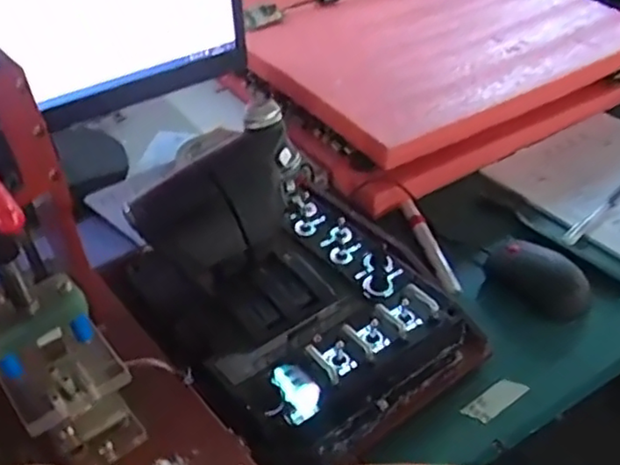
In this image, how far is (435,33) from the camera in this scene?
29.39 inches

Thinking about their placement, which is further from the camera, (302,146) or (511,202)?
(302,146)

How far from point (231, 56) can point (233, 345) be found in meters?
0.39

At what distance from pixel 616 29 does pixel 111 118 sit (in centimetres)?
64.6

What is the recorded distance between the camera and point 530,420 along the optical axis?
0.49 meters

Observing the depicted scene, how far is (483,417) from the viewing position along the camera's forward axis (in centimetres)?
48.5

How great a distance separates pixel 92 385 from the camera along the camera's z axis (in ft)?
1.26

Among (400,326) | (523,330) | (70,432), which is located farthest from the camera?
(523,330)

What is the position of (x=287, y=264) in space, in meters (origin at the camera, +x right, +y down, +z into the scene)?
(-0.019, 0.027, 0.514)

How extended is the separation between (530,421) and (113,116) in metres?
0.58

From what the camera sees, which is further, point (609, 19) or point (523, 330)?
point (609, 19)

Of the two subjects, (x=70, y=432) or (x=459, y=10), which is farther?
(x=459, y=10)

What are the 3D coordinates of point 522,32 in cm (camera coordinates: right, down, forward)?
(25.0, -23.3, 78.6)

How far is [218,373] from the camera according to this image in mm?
446

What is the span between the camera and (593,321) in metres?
0.56

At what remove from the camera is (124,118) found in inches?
31.17

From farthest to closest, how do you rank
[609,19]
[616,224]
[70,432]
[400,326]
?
[609,19] → [616,224] → [400,326] → [70,432]

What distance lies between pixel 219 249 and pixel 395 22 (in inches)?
17.22

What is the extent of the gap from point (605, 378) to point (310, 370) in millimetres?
269

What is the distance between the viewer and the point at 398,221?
65.5 centimetres

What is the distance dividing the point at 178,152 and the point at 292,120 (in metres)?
0.14

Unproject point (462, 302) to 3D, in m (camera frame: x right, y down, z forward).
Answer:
(0.136, 0.063, 0.568)

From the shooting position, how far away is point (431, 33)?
745 mm
